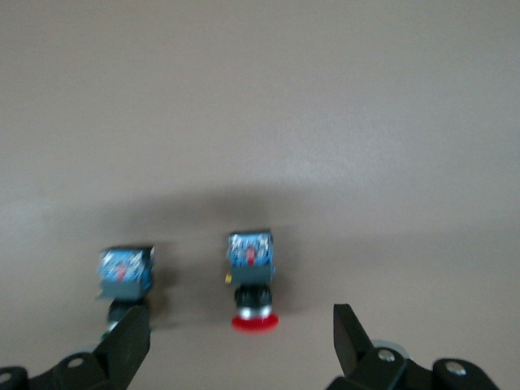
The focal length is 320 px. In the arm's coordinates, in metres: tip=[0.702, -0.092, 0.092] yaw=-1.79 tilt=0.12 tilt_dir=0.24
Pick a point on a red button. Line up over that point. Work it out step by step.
Red button: at (255, 323)
Going straight down, the gripper lands at: (253, 270)
Gap right in the picture ≈ 0.001 m
Gap up in the picture ≈ -0.044 m
Picture right, in the arm's axes = (cos(yaw), sin(yaw)) = (cos(-1.79), sin(-1.79)) = (-0.217, -0.976)
Picture up, in the arm's axes = (-sin(yaw), cos(yaw)) = (0.976, -0.217)
Move = gap right × picture right + gap up × picture up = 0.001 × (-0.217, -0.976) + (-0.044) × (0.976, -0.217) = (-0.043, 0.009) m
New position = tip + move = (0.702, -0.092) + (-0.043, 0.009) = (0.659, -0.083) m
Length of the move = √((-0.043)² + 0.009²) = 0.044 m
Already lined up (within 0.02 m)? 0.044 ≥ 0.02, so no
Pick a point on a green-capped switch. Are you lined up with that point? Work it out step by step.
Green-capped switch: at (126, 277)
Going straight down, the gripper lands at: (253, 270)
Gap right in the picture ≈ -0.102 m
Gap up in the picture ≈ -0.004 m
Picture right, in the arm's axes = (cos(yaw), sin(yaw)) = (cos(-1.79), sin(-1.79)) = (-0.217, -0.976)
Picture up, in the arm's axes = (-sin(yaw), cos(yaw)) = (0.976, -0.217)
Move = gap right × picture right + gap up × picture up = -0.102 × (-0.217, -0.976) + (-0.004) × (0.976, -0.217) = (0.018, 0.100) m
New position = tip + move = (0.702, -0.092) + (0.018, 0.100) = (0.720, 0.008) m
Length of the move = √(0.018² + 0.100²) = 0.102 m
Lined up (within 0.02 m)? 0.102 ≥ 0.02, so no
